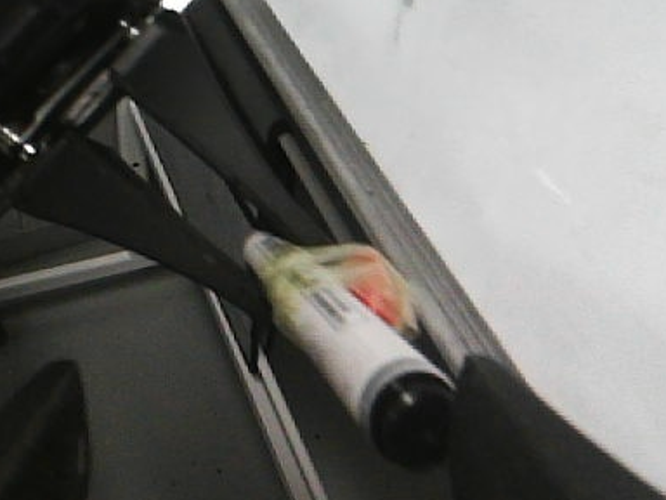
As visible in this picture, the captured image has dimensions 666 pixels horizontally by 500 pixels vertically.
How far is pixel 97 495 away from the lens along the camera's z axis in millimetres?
1091

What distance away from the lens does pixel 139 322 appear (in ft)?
4.15

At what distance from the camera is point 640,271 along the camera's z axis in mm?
278

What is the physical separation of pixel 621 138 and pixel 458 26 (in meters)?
0.09

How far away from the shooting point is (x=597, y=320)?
28.3cm

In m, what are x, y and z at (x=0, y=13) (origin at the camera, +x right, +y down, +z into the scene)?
(-0.073, -0.052, 0.180)

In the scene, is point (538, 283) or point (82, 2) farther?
point (538, 283)

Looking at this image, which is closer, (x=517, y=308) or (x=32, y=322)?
(x=517, y=308)

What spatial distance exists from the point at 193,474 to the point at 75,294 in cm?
45.4

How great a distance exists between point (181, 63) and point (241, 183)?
3.2 cm

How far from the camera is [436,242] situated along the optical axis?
328 millimetres

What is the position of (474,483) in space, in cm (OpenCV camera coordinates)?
(1.7, 2.8, 10.8)

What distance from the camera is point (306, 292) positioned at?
0.19 metres

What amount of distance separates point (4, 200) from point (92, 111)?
0.096 feet

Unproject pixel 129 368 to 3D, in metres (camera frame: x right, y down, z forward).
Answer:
(-0.293, 0.170, 1.219)

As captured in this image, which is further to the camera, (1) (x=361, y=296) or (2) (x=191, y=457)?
(2) (x=191, y=457)

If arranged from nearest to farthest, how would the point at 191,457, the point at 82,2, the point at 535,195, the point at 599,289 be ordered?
the point at 82,2, the point at 599,289, the point at 535,195, the point at 191,457

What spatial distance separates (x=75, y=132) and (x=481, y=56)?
193 mm

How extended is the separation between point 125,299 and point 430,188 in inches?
40.44

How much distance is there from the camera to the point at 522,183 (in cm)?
31.2

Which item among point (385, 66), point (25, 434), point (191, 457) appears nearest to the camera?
point (25, 434)

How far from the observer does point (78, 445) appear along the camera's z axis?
4.13 inches

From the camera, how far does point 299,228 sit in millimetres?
207
